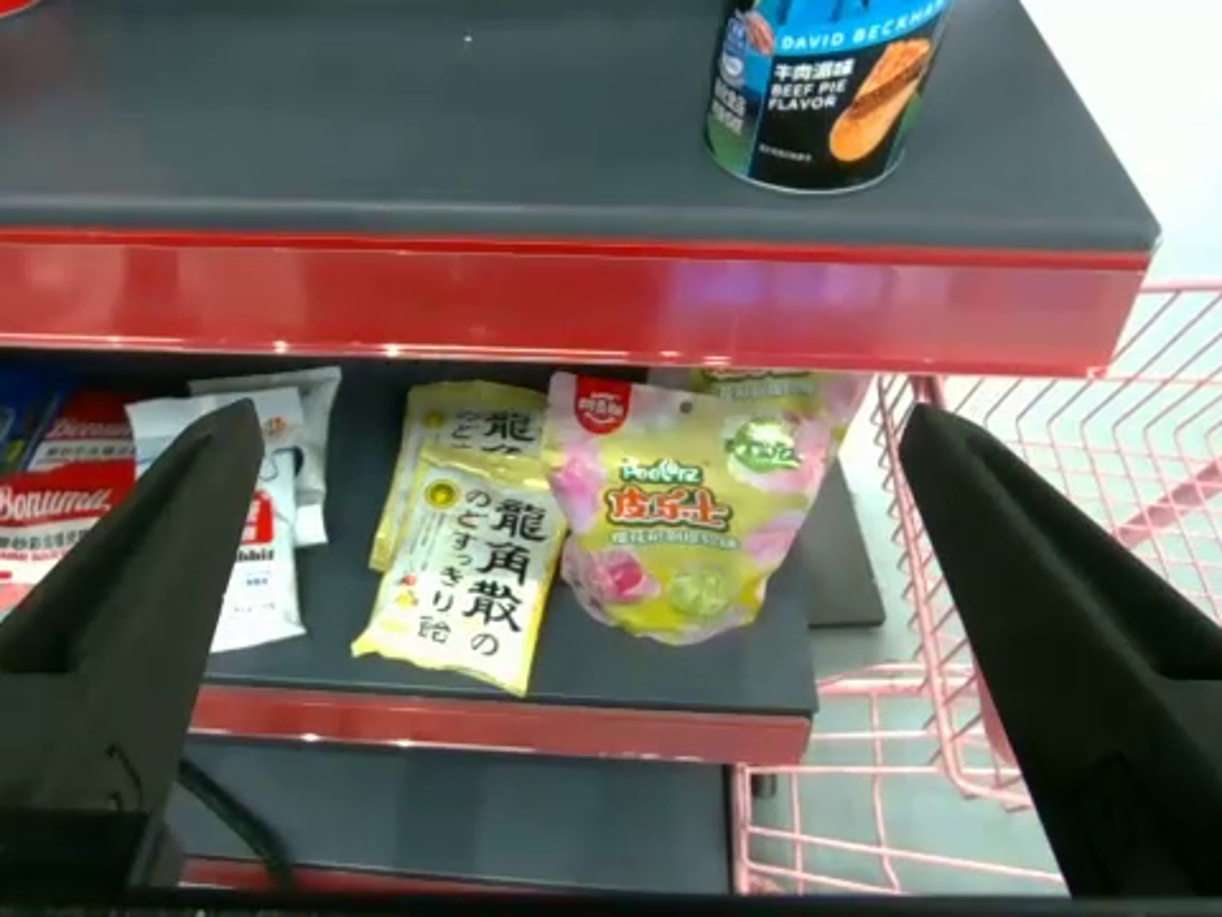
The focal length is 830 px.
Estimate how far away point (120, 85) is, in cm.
31.8
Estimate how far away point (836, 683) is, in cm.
106.2
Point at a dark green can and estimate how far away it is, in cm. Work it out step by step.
Position in the image: (823, 90)
Endpoints: (711, 96), (917, 96)
Apparent span = 917 − 711 = 206 px
True span ≈ 6.0 cm
Depth = focal length × true span / apparent span = 830 × 6.0 / 206 = 24.2 cm
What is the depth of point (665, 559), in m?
0.585
